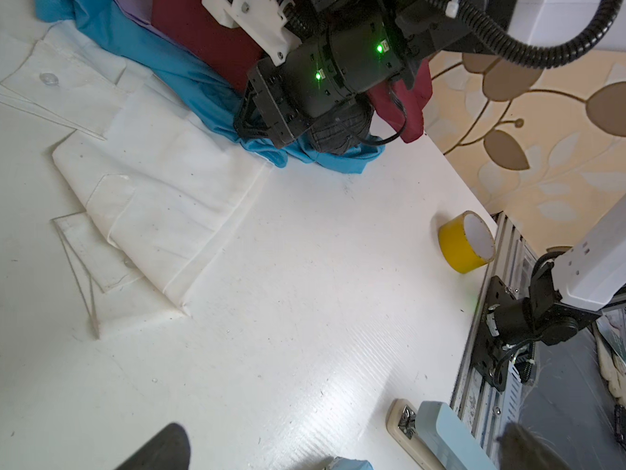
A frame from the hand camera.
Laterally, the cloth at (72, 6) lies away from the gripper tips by 25.1 centimeters left.
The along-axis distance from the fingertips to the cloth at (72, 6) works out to 30.2 centimeters.
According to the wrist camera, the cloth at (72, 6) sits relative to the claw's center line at 15.7 centimeters up.
